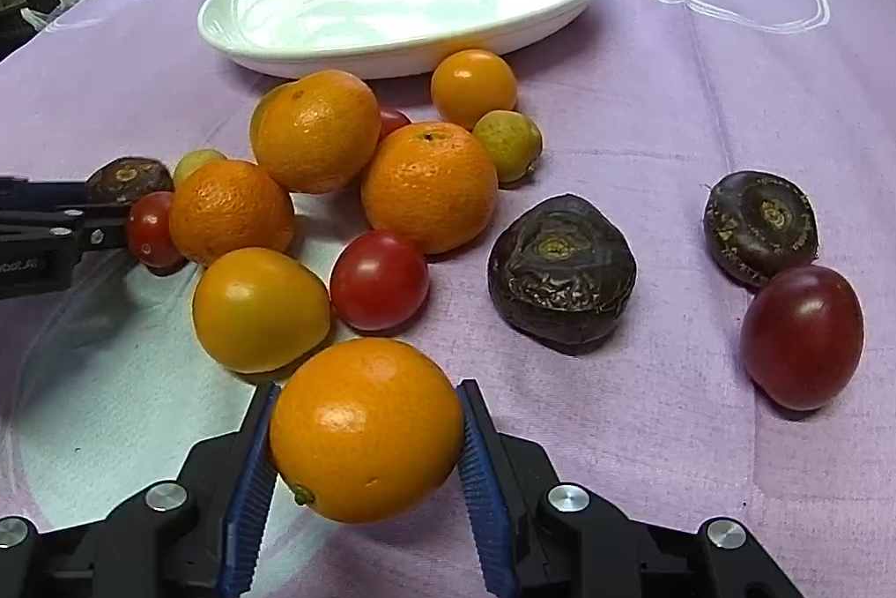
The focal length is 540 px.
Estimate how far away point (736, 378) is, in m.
0.130
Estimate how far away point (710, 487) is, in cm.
11.2
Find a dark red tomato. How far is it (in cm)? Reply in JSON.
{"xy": [378, 283], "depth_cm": 15.7}
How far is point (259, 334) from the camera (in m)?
0.150
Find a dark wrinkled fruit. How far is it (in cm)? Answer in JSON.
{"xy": [559, 267], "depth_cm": 14.5}
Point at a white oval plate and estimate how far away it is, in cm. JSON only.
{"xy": [373, 1], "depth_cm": 33.5}
